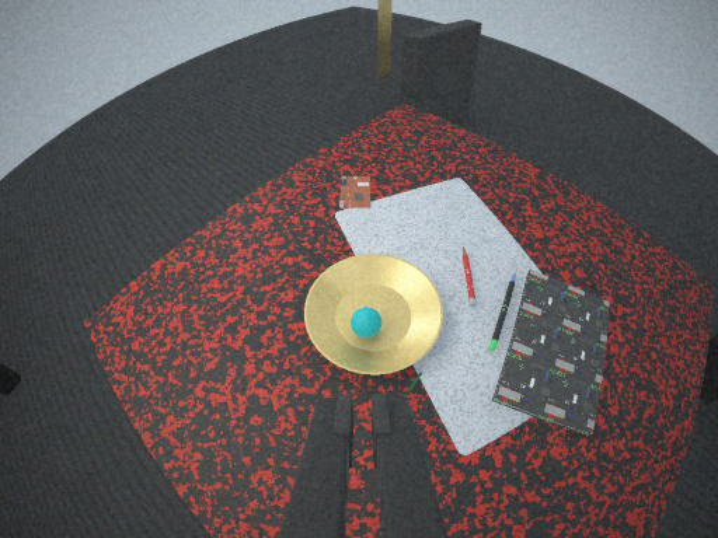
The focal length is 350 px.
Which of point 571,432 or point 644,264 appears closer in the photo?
point 571,432

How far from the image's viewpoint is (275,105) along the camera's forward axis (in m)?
2.58

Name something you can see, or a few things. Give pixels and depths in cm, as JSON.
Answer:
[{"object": "ball", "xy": [366, 322], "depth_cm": 42.3}, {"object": "plate", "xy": [383, 292], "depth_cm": 49.4}, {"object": "card", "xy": [355, 192], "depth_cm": 62.3}, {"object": "pen", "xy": [502, 315], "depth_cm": 45.9}, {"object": "book", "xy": [556, 355], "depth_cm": 41.8}]

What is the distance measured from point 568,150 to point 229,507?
110.26 inches

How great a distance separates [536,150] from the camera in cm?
218.4

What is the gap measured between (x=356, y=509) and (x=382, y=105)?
2.68 m

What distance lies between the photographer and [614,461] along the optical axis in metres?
0.33

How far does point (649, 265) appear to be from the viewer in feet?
1.69

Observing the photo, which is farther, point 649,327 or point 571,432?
point 649,327

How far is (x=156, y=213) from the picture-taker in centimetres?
187.5

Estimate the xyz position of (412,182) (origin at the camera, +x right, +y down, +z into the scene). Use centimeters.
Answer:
(10.1, -16.1, 63.9)

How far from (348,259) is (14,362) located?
7.013 feet

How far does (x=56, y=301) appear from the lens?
1.50m

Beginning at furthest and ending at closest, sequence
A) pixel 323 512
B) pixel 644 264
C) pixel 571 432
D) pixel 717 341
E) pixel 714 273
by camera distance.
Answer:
pixel 714 273 → pixel 717 341 → pixel 644 264 → pixel 571 432 → pixel 323 512

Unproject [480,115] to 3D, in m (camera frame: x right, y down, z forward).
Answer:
(0.941, -1.192, 2.451)

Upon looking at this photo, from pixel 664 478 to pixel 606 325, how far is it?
25.6 centimetres

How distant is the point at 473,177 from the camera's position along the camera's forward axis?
65.0cm

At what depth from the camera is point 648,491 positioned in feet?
0.96
